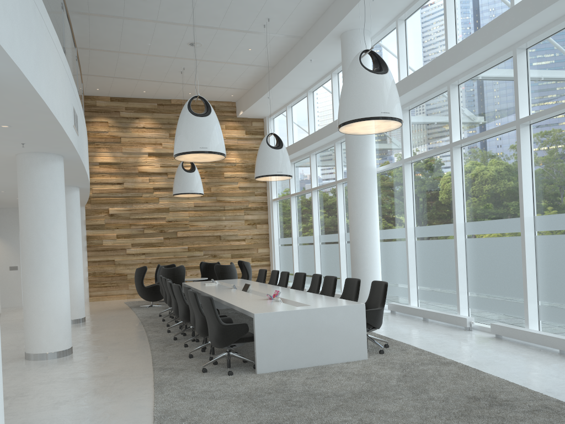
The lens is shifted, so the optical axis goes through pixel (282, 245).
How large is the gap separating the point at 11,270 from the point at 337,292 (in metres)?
10.2

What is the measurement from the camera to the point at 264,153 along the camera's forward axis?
431 inches

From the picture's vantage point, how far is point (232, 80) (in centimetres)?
1509

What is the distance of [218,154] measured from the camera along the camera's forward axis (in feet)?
26.4

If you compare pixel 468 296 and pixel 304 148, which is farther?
pixel 304 148

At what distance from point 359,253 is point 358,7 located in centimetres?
495

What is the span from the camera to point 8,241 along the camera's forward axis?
15.2 m

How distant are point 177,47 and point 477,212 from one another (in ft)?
28.1

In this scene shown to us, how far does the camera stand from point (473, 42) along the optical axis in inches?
289

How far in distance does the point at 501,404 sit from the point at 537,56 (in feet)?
16.5

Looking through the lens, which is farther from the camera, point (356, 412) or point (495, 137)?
point (495, 137)

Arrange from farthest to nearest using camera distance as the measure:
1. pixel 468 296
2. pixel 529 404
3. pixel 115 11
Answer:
pixel 115 11 > pixel 468 296 > pixel 529 404

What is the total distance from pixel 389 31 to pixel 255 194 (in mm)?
8176

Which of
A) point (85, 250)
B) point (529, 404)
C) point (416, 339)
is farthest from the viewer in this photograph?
point (85, 250)

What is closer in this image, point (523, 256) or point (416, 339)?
point (523, 256)

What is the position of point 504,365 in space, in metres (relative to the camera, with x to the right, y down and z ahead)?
(2.64, 1.42, 5.83)

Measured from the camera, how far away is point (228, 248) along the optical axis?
17.2 metres

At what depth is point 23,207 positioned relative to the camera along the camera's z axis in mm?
7308

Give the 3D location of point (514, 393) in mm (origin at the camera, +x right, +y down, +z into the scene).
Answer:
(2236, 1425, 4716)

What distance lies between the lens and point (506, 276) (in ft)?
25.1

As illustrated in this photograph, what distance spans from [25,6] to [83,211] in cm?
1231

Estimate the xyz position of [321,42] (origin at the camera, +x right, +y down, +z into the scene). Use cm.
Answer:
(89, -466, 1120)

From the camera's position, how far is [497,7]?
757cm
